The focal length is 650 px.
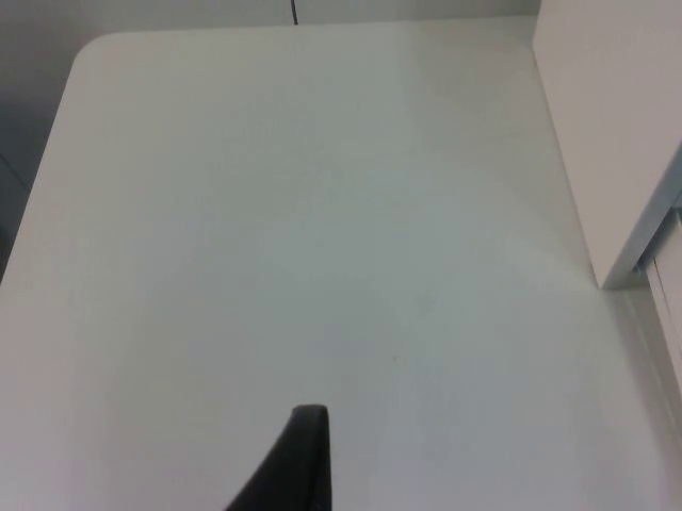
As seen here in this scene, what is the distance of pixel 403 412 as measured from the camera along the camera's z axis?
1.419 ft

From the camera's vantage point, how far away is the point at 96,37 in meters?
0.659

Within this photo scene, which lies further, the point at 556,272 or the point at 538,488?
the point at 556,272

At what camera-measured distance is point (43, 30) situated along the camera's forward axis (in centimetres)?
65.3

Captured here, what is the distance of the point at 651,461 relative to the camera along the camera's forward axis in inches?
16.06

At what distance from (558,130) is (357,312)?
9.05 inches

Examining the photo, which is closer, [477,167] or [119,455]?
[119,455]

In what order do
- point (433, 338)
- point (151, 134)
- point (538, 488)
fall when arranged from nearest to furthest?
point (538, 488), point (433, 338), point (151, 134)

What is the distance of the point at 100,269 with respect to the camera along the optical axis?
50.6 cm

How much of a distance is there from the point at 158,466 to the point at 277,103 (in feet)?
1.071

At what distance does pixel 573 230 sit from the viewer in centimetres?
49.9

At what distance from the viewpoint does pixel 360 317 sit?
1.545 ft

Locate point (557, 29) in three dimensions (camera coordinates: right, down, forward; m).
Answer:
(0.170, -0.190, 0.527)

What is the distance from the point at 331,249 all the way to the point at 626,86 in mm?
229

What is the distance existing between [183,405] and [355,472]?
0.409ft

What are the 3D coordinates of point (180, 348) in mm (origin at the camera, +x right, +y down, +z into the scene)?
(-117, 58, 467)

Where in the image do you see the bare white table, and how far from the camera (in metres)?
[321,235], 0.510 metres

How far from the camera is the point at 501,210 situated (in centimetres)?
51.3
